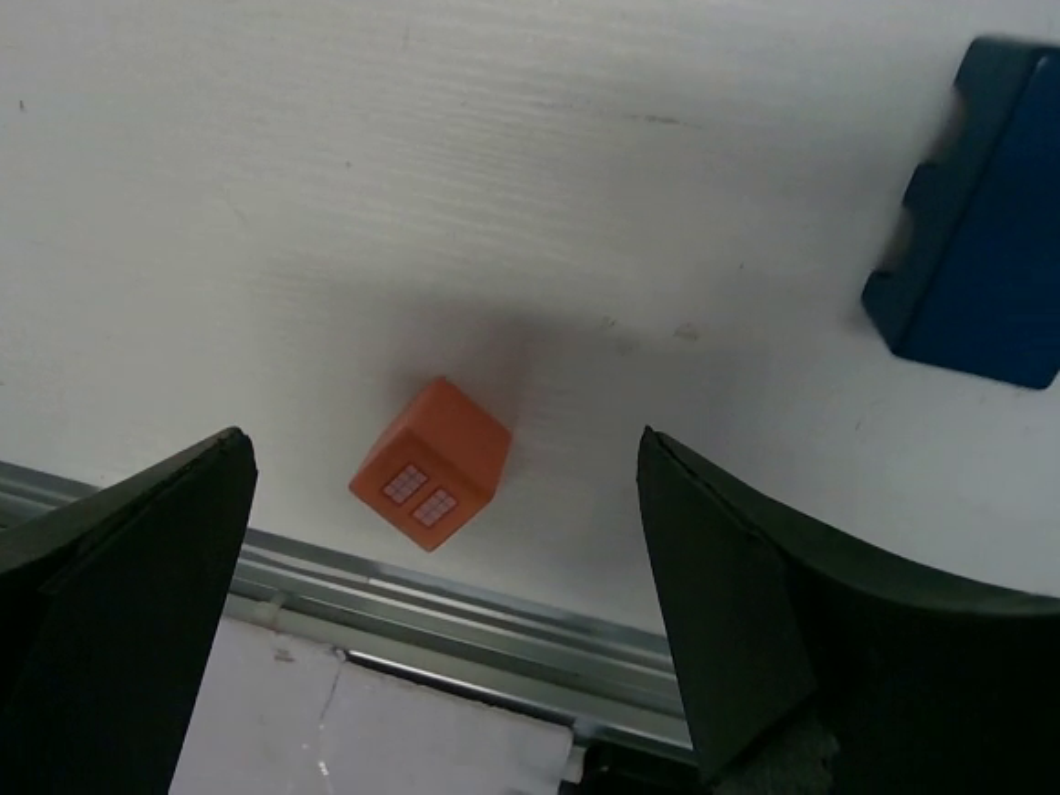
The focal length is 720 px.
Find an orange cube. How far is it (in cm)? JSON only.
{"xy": [432, 470], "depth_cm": 18.1}
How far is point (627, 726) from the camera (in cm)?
25.2
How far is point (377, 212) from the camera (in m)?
0.185
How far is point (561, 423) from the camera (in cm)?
20.1
